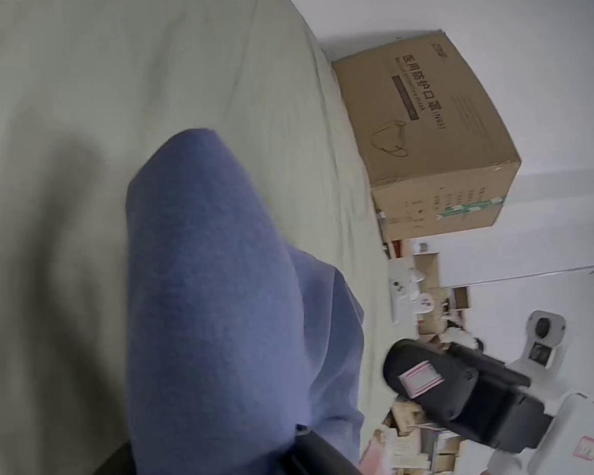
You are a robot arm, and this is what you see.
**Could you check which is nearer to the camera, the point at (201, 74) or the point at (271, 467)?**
point at (271, 467)

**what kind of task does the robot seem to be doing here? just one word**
folding

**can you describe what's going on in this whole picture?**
a piece of plain blue fabric is bunched up close to the camera, over a pale greenish sheet. past the edge of the sheet there's a brown cardboard carton with chinese writing, plus a black and white robot arm. the background has a white wall and a jumble of smaller boxes and other clutter.

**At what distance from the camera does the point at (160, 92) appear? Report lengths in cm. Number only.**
13.3

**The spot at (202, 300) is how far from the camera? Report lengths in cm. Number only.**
6.2

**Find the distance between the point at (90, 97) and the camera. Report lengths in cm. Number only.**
9.1

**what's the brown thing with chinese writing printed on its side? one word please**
box

